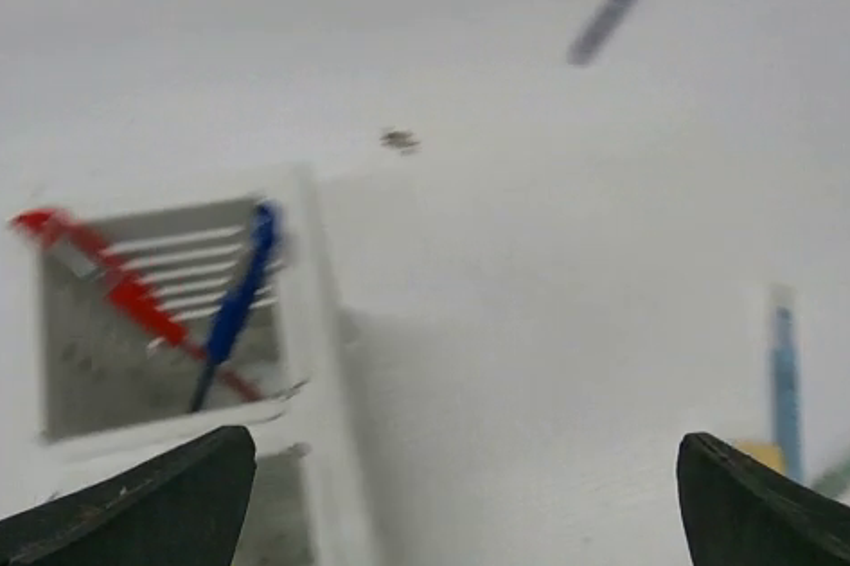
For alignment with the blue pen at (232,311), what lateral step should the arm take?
8.2 centimetres left.
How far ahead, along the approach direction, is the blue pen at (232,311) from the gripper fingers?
8.3 centimetres.
